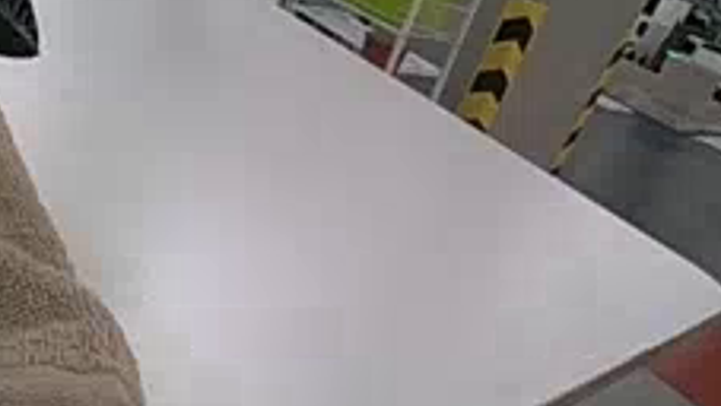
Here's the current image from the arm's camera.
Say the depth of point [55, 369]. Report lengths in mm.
Seen from the camera, point [55, 369] lies at a depth of 177 millimetres.
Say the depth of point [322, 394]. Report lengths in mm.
Seen from the camera, point [322, 394] lies at a depth of 231 millimetres.
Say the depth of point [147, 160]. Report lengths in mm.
Seen from the camera, point [147, 160] lies at a depth of 336 millimetres.
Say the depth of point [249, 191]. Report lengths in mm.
Seen from the camera, point [249, 191] lies at a depth of 346 millimetres.
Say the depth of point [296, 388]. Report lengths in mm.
Seen from the camera, point [296, 388] lies at a depth of 229 millimetres.
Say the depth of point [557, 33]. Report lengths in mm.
Seen from the camera, point [557, 33] lies at a depth of 2564 millimetres.
